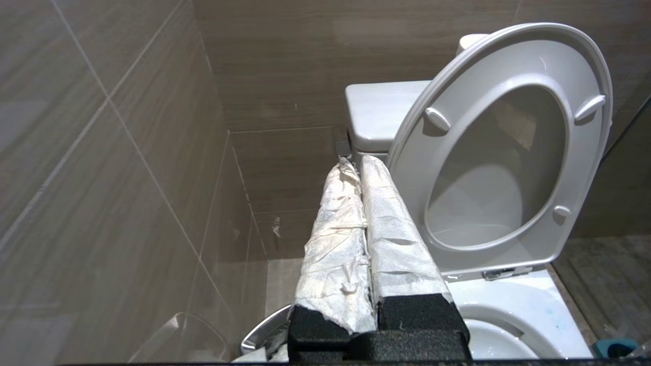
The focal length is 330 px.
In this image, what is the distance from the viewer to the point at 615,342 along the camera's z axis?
2.726ft

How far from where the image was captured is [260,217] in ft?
3.470

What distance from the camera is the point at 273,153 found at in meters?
0.872

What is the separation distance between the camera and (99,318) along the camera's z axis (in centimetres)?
30.0

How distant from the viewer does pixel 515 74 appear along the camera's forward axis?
0.425m

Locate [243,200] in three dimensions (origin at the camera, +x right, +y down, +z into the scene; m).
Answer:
(-0.230, 0.037, 0.934)

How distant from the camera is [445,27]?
65.5 cm

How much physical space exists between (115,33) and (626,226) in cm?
158.5

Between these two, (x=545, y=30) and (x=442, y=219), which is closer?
(x=545, y=30)

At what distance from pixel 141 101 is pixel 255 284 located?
0.740m

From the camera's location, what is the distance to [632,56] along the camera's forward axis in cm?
72.1

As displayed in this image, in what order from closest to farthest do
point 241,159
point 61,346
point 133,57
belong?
point 61,346 → point 133,57 → point 241,159

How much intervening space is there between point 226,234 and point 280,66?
1.251ft

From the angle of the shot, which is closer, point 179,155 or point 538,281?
point 179,155

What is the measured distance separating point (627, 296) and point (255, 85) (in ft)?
4.325

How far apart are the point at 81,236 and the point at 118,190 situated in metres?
0.068

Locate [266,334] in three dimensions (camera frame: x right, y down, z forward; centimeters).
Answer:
(-14.0, 35.0, 78.6)

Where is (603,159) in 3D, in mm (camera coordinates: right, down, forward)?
(760, -74, 901)

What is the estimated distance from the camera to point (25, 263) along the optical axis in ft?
0.753

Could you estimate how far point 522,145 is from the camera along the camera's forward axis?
0.518 m

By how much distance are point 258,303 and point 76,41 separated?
0.886m

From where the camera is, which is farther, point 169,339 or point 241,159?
point 241,159

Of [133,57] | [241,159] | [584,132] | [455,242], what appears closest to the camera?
[133,57]
